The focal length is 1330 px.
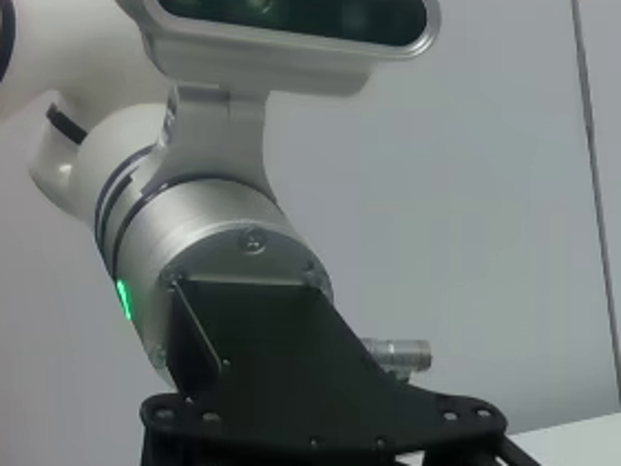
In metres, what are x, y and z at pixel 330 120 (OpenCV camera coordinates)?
(0.011, -0.063, 0.764)

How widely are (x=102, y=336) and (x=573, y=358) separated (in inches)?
10.91

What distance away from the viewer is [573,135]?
77.5 centimetres

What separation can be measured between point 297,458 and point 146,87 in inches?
7.87

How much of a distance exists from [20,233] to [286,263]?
1.212 ft

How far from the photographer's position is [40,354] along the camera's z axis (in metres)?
0.774

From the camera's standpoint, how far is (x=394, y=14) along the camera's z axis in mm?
406

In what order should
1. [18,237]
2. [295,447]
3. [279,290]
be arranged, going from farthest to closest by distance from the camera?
1. [18,237]
2. [279,290]
3. [295,447]

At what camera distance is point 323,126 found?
0.764m

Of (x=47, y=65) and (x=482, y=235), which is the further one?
(x=482, y=235)

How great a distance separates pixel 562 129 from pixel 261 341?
0.424 metres

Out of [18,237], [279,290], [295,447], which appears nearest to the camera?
[295,447]

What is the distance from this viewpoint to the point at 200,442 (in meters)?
0.348

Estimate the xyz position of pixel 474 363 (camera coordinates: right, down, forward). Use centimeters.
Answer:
(9.7, 7.8, 79.2)

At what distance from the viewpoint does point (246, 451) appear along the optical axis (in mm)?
350

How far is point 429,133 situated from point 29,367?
0.263m

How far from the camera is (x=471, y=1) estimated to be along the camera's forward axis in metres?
0.759

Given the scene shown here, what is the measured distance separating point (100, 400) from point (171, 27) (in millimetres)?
436

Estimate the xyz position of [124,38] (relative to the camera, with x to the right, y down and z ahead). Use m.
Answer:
(-0.067, -0.070, 0.503)

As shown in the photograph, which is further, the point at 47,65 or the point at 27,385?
the point at 27,385

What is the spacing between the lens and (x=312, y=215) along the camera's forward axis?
77.2 cm

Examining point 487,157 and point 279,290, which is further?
point 487,157

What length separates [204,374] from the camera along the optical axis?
1.251ft
